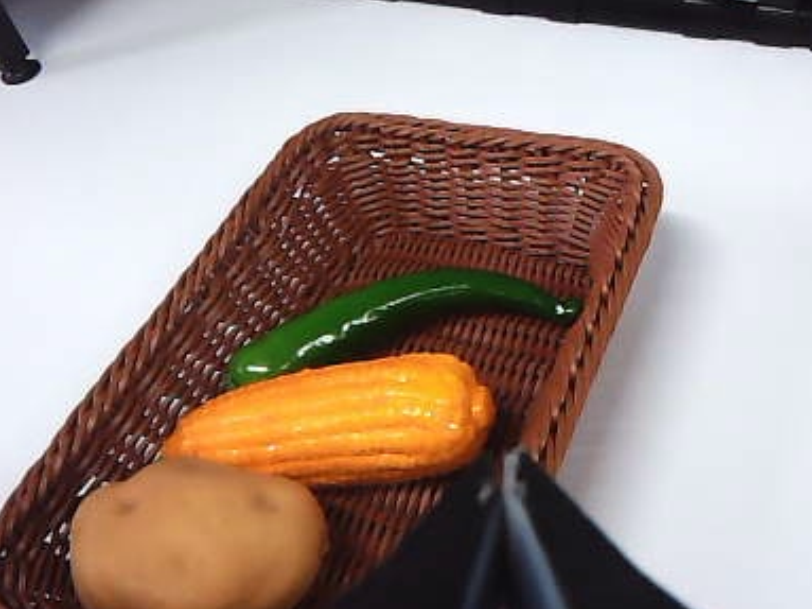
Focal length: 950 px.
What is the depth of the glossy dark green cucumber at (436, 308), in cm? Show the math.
Real size ≈ 13.6 cm
Opposite edges: (243, 345), (544, 289)
Size in the image = √((544 − 243)² + (345 − 289)²) = 306 px
Depth = focal length × real size ÷ size in the image = 950 × 13.6 ÷ 306 = 42.2 cm
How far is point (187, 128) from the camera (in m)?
0.618
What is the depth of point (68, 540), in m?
0.361
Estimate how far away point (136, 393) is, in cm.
39.4
